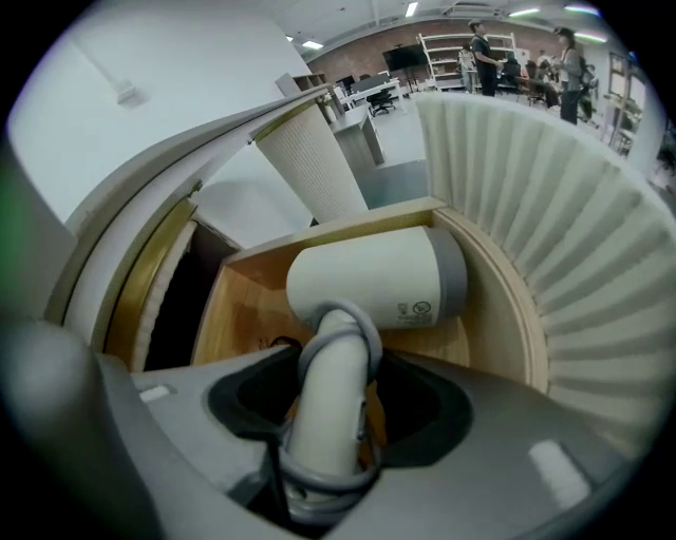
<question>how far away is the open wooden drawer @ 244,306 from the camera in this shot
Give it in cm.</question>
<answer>21</answer>
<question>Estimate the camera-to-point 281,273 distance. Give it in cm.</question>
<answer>19</answer>
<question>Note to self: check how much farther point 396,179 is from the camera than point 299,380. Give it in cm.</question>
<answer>111</answer>
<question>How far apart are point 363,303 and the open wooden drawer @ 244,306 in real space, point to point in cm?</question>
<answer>20</answer>
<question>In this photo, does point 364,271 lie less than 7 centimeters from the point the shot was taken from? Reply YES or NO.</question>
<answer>NO</answer>
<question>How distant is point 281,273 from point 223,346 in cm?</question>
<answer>13</answer>
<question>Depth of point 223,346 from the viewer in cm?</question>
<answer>17</answer>
